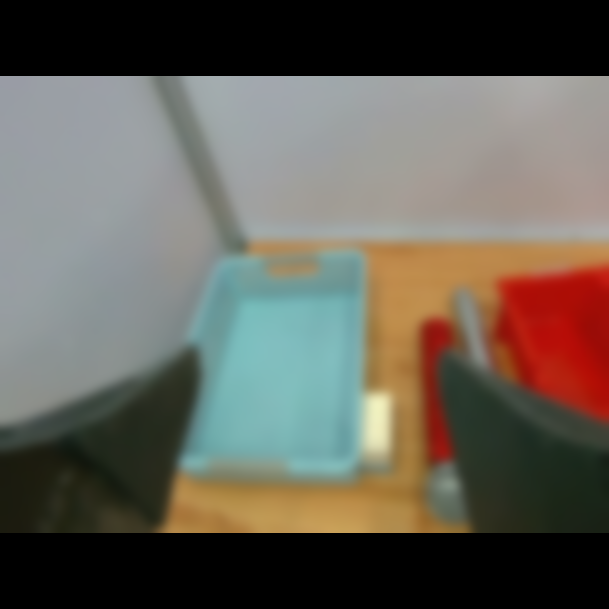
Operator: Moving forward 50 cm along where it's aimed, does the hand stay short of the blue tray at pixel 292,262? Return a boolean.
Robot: false
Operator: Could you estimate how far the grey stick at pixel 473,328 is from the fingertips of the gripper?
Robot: around 39.7 cm
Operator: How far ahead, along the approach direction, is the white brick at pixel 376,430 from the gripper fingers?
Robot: around 8.2 cm
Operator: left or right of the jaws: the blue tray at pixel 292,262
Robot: left
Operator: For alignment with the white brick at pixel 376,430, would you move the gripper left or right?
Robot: right
